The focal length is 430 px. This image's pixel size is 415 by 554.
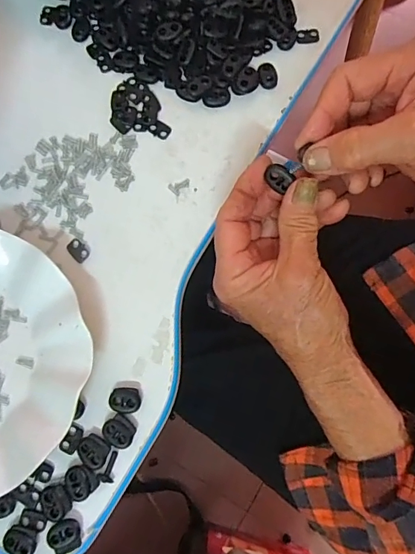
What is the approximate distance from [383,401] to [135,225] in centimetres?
21.1

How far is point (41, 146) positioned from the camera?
336 millimetres

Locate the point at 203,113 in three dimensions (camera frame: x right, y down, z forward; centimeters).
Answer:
(-0.3, -12.9, 34.1)

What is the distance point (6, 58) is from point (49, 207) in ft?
0.476

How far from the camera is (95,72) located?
1.151ft

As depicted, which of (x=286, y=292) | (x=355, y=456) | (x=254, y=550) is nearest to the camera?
(x=286, y=292)

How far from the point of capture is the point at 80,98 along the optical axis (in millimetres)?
346

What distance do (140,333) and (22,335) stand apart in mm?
84

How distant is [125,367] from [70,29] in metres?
0.284

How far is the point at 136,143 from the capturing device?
336 millimetres

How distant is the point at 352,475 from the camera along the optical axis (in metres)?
0.281

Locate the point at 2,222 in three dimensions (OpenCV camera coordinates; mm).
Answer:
(-158, -42, 326)

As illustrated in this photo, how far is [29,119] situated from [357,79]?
9.80 inches

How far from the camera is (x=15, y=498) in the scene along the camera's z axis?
279mm

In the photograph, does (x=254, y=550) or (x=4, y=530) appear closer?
(x=4, y=530)

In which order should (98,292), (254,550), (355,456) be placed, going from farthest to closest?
1. (254,550)
2. (98,292)
3. (355,456)

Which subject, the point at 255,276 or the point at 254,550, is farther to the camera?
the point at 254,550

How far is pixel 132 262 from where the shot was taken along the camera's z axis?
0.316 meters

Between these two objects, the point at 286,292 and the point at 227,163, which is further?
the point at 227,163

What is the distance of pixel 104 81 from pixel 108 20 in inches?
2.03

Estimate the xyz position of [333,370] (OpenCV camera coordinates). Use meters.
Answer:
(0.078, 0.058, 0.269)

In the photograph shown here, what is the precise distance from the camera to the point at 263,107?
0.340 meters

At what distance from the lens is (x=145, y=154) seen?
1.095 feet
